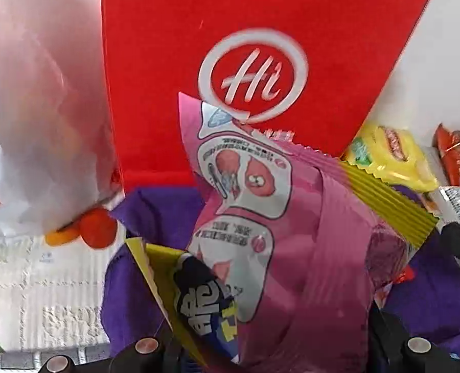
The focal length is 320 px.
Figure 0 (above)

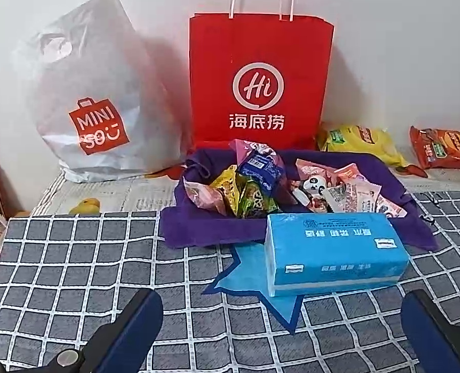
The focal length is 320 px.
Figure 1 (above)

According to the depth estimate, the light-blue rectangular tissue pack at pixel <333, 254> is 31.2 cm from the camera.
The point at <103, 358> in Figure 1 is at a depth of 7.1 cm.
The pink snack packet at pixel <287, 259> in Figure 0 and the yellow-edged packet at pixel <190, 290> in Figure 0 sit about 2.7 cm from each other.
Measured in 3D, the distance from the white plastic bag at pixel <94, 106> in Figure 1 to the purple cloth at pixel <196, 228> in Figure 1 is 26.9 cm.
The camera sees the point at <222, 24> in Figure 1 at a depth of 44.4 cm.
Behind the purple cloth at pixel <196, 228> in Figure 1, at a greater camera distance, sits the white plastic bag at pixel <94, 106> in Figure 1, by 8.1 cm.
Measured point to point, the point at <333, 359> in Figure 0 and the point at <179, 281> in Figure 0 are 4.7 cm apart.
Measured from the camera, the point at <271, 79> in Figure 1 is 49.6 cm away.
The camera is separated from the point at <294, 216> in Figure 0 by 7.8 cm.
